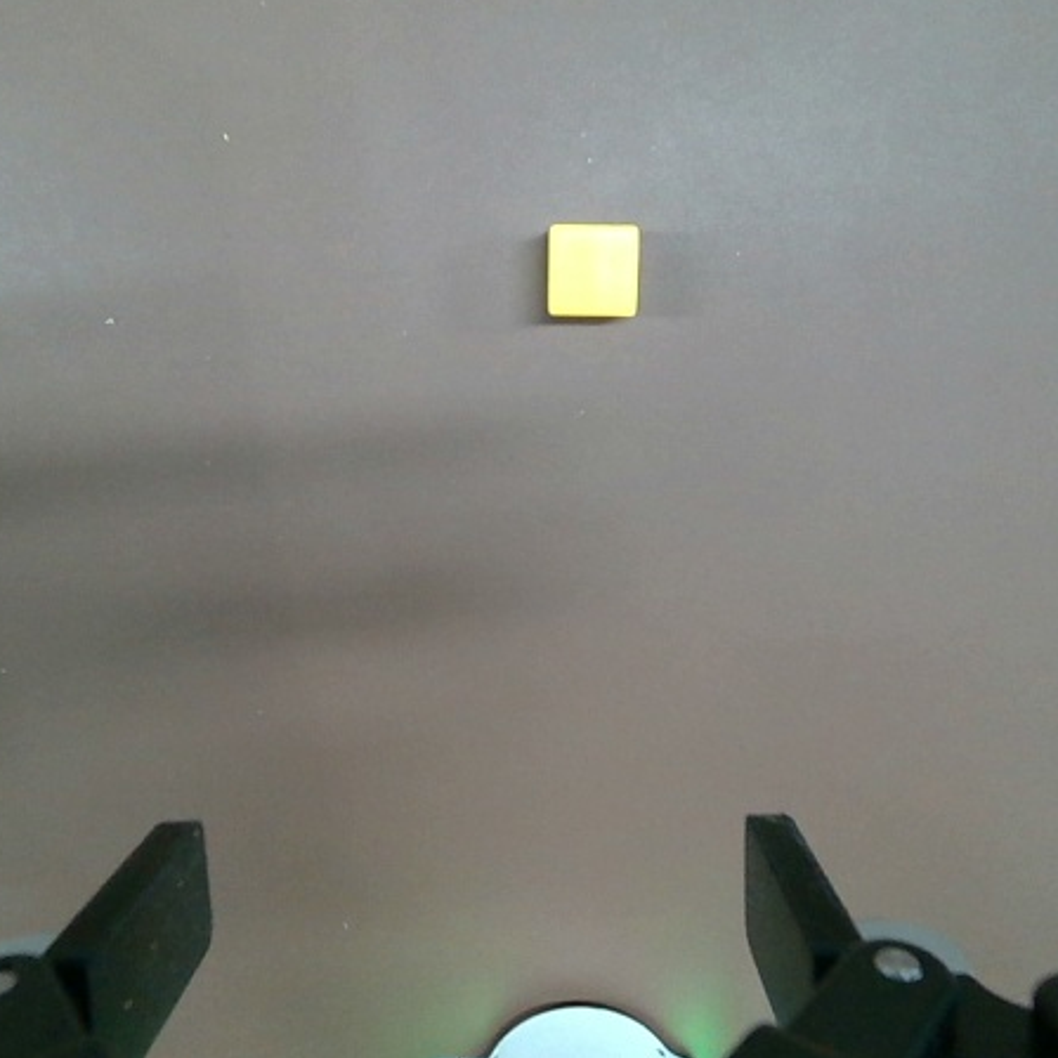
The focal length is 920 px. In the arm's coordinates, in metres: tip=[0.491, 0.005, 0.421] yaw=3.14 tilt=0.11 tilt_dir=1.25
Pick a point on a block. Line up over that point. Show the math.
Block: at (596, 272)
Going straight down, the gripper lands at: (536, 442)
Gap right in the image ≈ 0.037 m
Gap up in the image ≈ 0.103 m
Image right, in the arm's axes = (cos(yaw), sin(yaw)) = (cos(3.14), sin(3.14)) = (-1.000, 0.002)
Image up, in the arm's axes = (-sin(yaw), cos(yaw)) = (-0.002, -1.000)
Move = gap right × image right + gap up × image up = 0.037 × (-1.000, 0.002) + 0.103 × (-0.002, -1.000) = (-0.037, -0.103) m
Target = tip + move = (0.491, 0.005) + (-0.037, -0.103) = (0.454, -0.098) m
Length of the move = √((-0.037)² + (-0.103)²) = 0.109 m
Lined up to begin with (within 0.02 m)? 0.109 ≥ 0.02, so no
